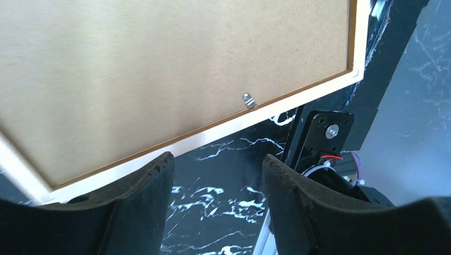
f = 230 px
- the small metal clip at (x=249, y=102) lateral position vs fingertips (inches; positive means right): 1.2
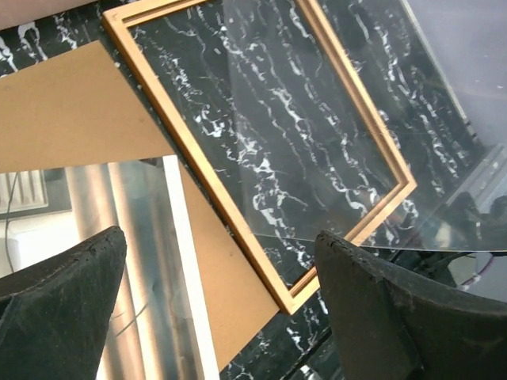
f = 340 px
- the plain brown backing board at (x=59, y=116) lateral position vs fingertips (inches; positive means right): -7.0
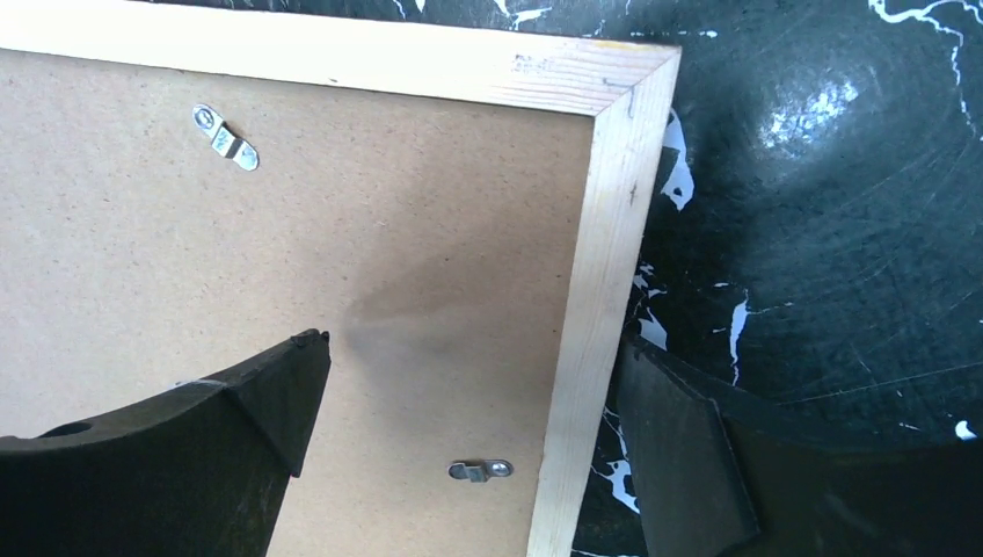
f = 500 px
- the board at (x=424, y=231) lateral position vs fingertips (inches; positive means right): -0.4
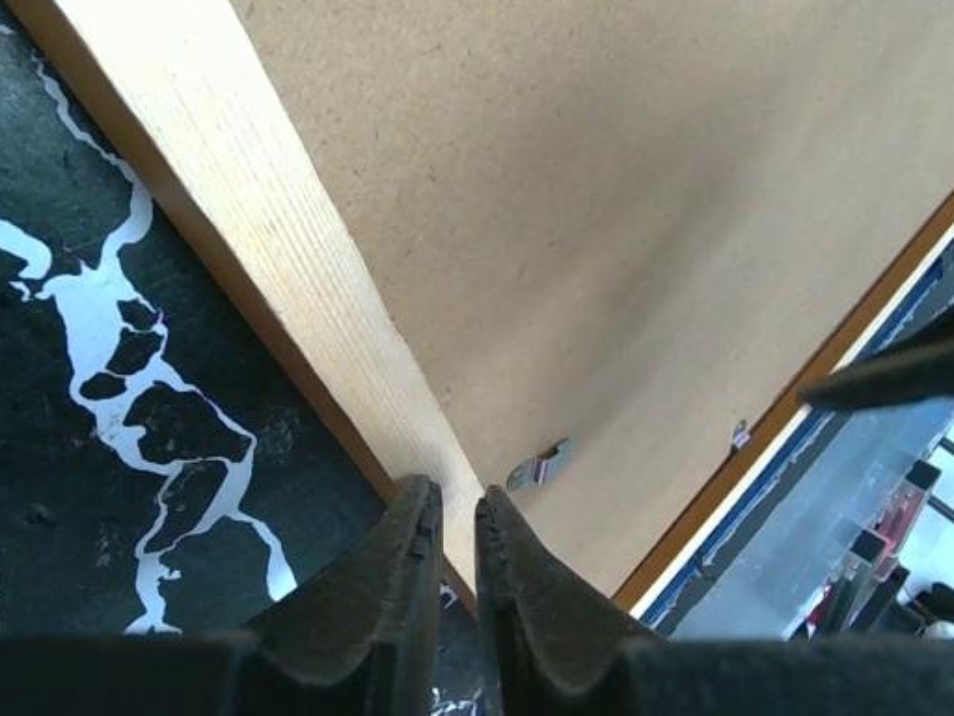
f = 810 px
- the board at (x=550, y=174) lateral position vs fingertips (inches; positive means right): 0.7
